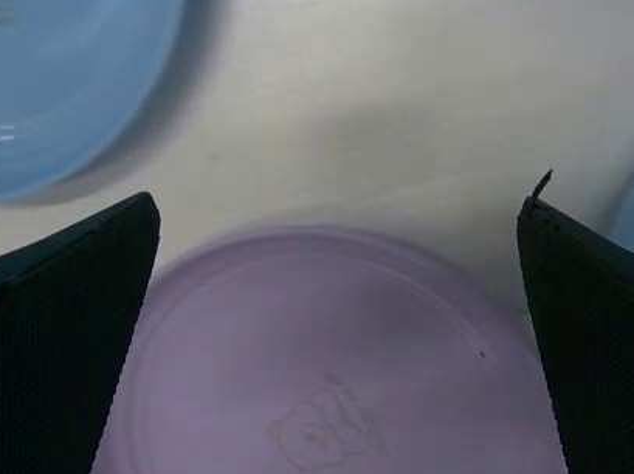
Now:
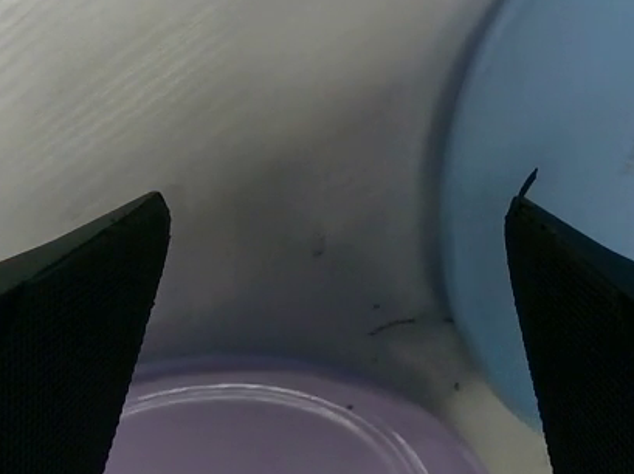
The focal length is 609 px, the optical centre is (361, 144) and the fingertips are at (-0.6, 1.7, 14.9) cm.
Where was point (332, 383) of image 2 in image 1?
[488, 318]
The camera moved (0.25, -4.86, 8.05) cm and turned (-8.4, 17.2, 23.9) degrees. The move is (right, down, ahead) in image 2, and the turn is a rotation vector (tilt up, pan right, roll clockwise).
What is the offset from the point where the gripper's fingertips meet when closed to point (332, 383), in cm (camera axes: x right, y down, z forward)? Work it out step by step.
In image 1: (488, 318)
Lens distortion: small
With the camera's turn undone = (488, 318) rotated by (8.4, -17.2, -23.9) degrees = (346, 197)
Disparity in y = 197 - 383 = -186 px
Pixels from centre = 197 - 144 = 53 px
Depth = (focal length * move down - pixels from centre * move ahead) / disparity = (609 * (-4.86) - 53 * 8.05) / (-186) = (-2959.74 - 426.65) / (-186) = -3386.39 / (-186) = 18.2 cm
Right of the camera = (x - centre x) * depth / focal length = (332 - 361) * 18.2 / 609 = -0.9 cm
Down from the camera = (y - centre y) * depth / focal length = (383 - 144) * 18.2 / 609 = 7.1 cm
Offset = (right, down, depth) - fingertips = (-0.9, 7.1, 18.2) - (-0.6, 1.7, 14.9) = (-0.3, 5.4, 3.3) cm
Would closing now pinch that exact spot? no
